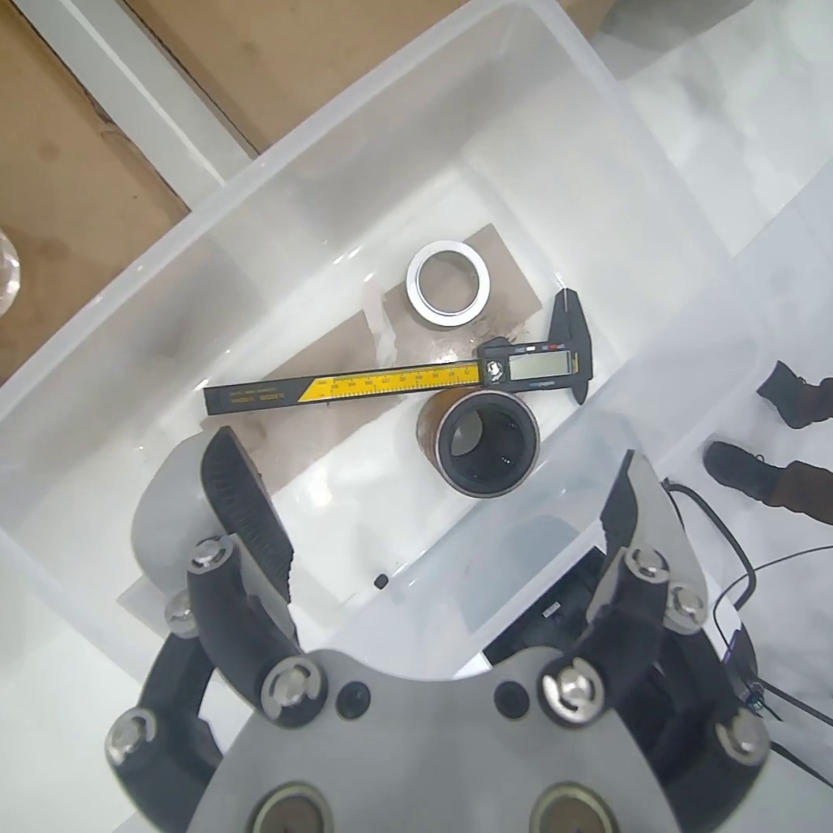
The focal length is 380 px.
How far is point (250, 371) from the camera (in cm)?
22.2
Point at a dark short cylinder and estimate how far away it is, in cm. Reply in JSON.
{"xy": [483, 446], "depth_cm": 22.4}
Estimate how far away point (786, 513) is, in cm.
111.5
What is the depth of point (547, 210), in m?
0.222
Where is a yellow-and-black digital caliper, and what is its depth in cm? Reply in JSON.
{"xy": [410, 379], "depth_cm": 22.8}
